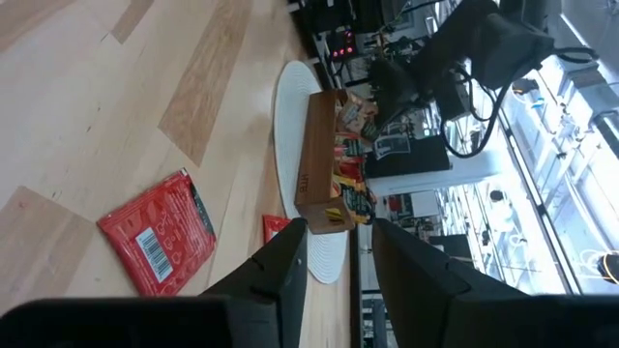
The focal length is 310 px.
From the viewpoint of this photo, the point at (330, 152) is 18 inches away.
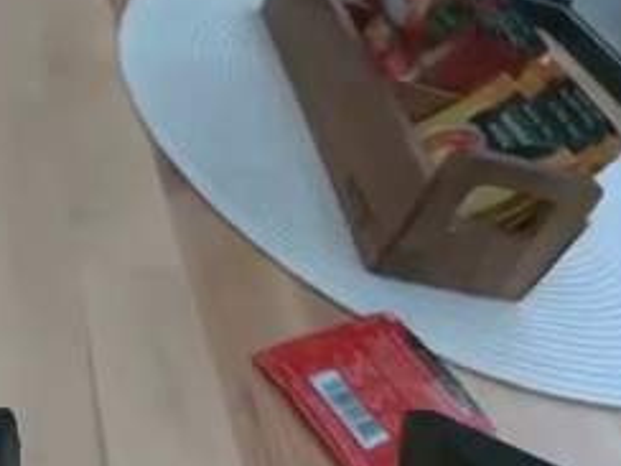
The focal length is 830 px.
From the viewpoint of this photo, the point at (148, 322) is 11 inches away.
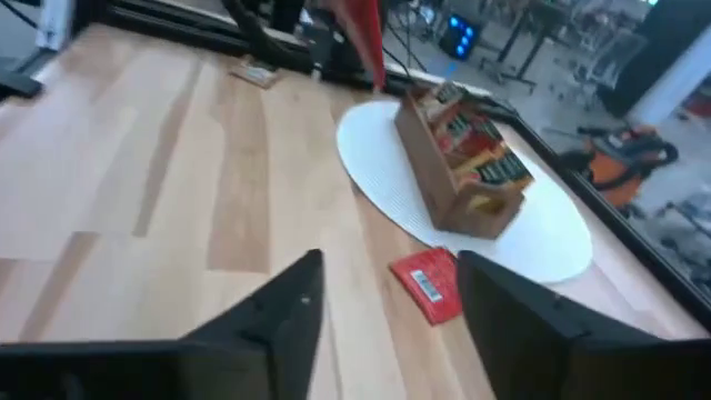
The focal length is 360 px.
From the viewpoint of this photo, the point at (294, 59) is 22 inches away.
